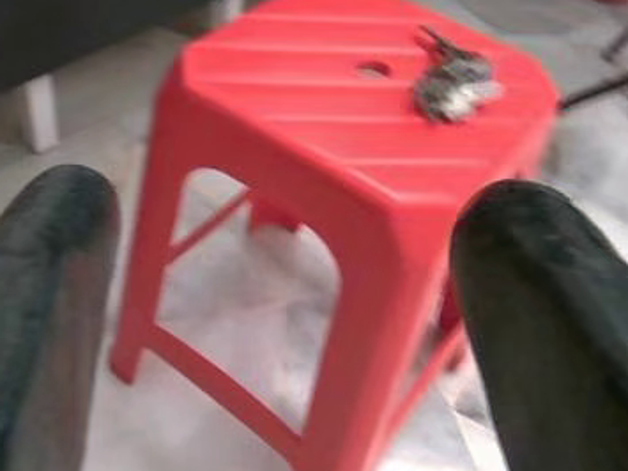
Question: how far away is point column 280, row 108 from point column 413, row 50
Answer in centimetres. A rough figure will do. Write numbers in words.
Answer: Fifteen centimetres.

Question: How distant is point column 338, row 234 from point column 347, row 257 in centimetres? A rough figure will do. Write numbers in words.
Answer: Two centimetres.

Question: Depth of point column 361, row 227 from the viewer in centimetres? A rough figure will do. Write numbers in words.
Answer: Fifty-three centimetres.

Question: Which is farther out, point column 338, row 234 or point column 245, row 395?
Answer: Point column 245, row 395.

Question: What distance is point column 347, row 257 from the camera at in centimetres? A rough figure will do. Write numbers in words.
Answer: Fifty-five centimetres.

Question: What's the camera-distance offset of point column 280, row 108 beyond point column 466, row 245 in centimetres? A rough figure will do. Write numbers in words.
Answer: Forty-seven centimetres.

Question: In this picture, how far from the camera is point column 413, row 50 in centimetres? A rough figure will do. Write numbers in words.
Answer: Sixty-five centimetres.

